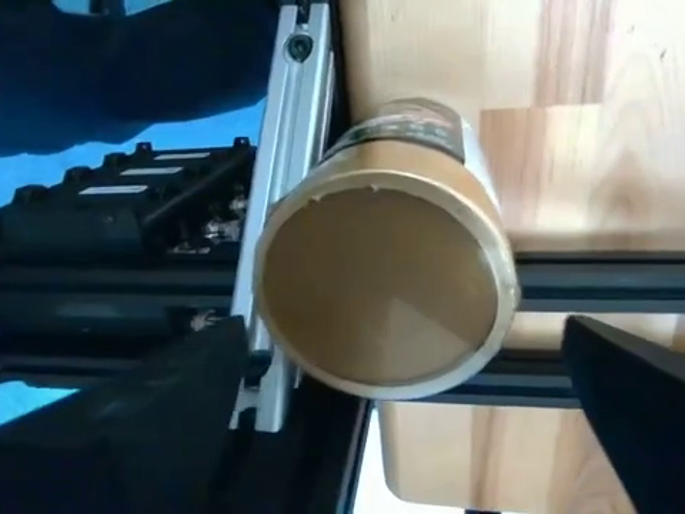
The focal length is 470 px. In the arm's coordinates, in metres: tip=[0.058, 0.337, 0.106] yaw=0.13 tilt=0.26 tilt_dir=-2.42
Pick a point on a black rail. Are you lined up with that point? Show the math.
Black rail: at (655, 279)
Spot straight below the gripper: (415, 338)
Offset right in the image ≈ 0.088 m
Offset up in the image ≈ -0.029 m, after correcting for the viewing angle (in raw pixels, the point is above the landing spot)
Image right, in the arm's axes = (cos(yaw), sin(yaw)) = (cos(0.13), sin(0.13)) = (0.992, 0.130)
Image up, in the arm's axes = (-sin(yaw), cos(yaw)) = (-0.130, 0.992)
Move = offset right * image right + offset up * image up = 0.088 * (0.992, 0.130) + (-0.029) * (-0.130, 0.992) = (0.091, -0.017) m
Target = tip + move = (0.058, 0.337) + (0.091, -0.017) = (0.149, 0.320) m
Distance to move = sqrt(0.091^2 + (-0.017)^2) = 0.093 m
Lined up (within 0.02 m)? 0.093 >= 0.02, so no
